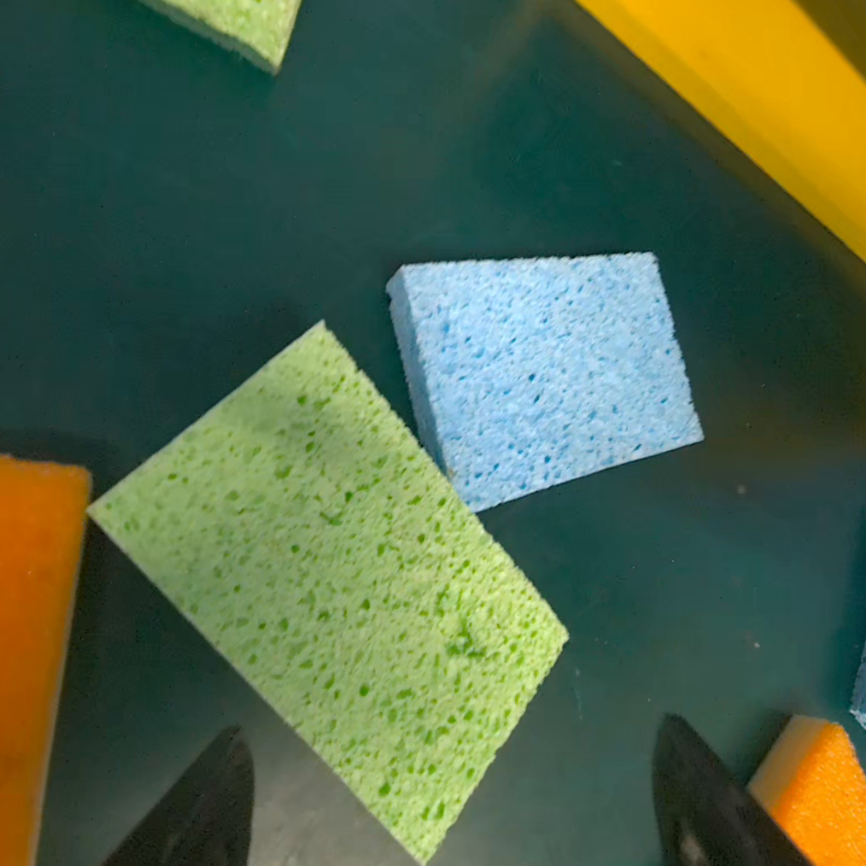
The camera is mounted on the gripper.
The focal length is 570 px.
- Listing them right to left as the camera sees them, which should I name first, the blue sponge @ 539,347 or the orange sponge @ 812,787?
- The orange sponge
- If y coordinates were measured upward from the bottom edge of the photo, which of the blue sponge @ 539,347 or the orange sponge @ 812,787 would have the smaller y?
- The orange sponge
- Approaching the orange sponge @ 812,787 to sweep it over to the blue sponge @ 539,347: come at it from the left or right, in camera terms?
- Right
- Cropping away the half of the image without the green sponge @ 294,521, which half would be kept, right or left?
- Left
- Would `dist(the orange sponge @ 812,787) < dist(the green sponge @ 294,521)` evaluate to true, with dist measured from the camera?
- No
